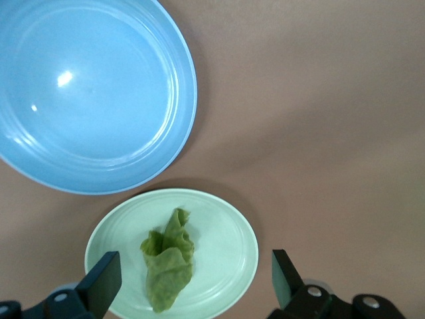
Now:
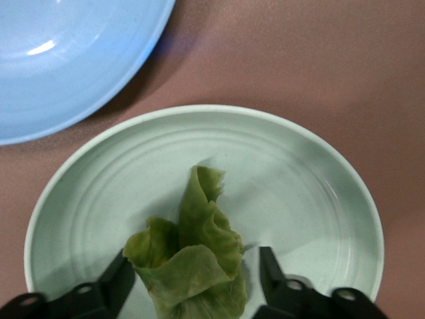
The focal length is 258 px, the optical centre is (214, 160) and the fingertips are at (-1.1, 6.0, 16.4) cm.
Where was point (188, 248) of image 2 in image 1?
[169, 249]
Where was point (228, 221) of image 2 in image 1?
[188, 236]
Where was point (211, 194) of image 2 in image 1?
[182, 222]
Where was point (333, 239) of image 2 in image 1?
[238, 250]
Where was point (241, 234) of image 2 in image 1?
[194, 242]
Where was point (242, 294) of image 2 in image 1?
[190, 272]
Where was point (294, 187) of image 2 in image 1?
[223, 223]
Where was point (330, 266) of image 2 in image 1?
[236, 263]
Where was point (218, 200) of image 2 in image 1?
[185, 225]
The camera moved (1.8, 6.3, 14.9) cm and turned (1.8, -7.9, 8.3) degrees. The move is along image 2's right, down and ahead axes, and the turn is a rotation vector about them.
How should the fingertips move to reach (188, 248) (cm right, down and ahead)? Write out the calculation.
Same point in image 1: (169, 249)
Lens distortion: small, but there's too little parallax to triangulate reliably
Estimated depth ≈ 12.3 cm
Right of the camera = (x - centre x) × depth / focal length = (188 - 214) × 12.3 / 258 = -1.2 cm
Down from the camera = (y - centre y) × depth / focal length = (248 - 160) × 12.3 / 258 = 4.2 cm
Offset = (right, down, depth) - fingertips = (-1.2, 4.2, 12.3) - (-1.1, 6.0, 16.4) = (-0.1, -1.8, -4.1) cm
Would the fingertips close on that exact spot? no
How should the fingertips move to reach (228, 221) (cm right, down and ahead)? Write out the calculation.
Same point in image 1: (188, 236)
Lens distortion: small
Without the rotation = (188, 236) rotated by (-1.8, 7.9, -8.3) degrees = (235, 245)
Disparity in y = 245 - 221 = 24 px
Pixels from centre = 245 - 160 = 85 px
Depth = (focal length × move down - pixels from centre × move ahead) / disparity = (258 × 6.3 - 85 × 14.9) / 24 = (1625.4 - 1266.5) / 24 = 358.9 / 24 = 15.0 cm
Right of the camera = (x - centre x) × depth / focal length = (228 - 214) × 15.0 / 258 = 0.8 cm
Down from the camera = (y - centre y) × depth / focal length = (221 - 160) × 15.0 / 258 = 3.5 cm
Offset = (right, down, depth) - fingertips = (0.8, 3.5, 15.0) - (-1.1, 6.0, 16.4) = (1.9, -2.5, -1.4) cm
Would the fingertips close on that exact spot? no
